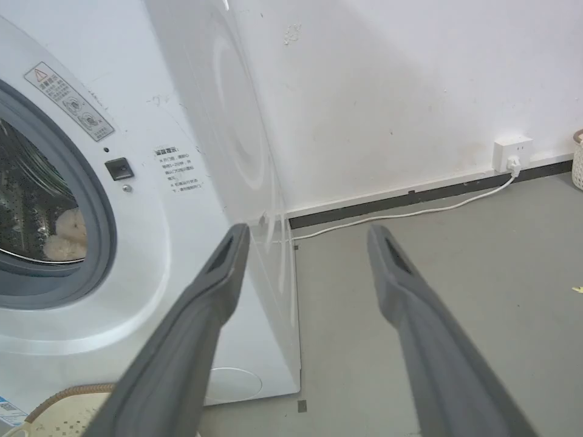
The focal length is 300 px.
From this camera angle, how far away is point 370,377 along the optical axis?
548mm

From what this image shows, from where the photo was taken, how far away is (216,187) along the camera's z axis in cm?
30.7

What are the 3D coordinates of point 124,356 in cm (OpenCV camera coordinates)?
(-25.3, 21.0, 45.1)

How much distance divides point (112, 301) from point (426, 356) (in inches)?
17.93

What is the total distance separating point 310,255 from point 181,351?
81.1 centimetres

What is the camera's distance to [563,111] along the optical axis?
2.595 ft

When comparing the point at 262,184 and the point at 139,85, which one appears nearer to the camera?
the point at 139,85

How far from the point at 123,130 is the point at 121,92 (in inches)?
1.32

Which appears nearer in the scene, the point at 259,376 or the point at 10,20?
the point at 10,20

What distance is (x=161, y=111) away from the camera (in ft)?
0.863

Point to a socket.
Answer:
(512,151)

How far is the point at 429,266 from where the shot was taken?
2.373ft

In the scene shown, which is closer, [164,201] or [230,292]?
[230,292]

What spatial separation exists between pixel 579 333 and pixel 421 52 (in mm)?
688

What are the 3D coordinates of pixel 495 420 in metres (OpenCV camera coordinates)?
(0.037, 0.037, 0.052)

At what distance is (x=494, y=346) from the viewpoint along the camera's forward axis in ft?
1.748

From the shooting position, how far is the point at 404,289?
0.269 ft

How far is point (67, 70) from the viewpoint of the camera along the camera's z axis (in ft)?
0.851
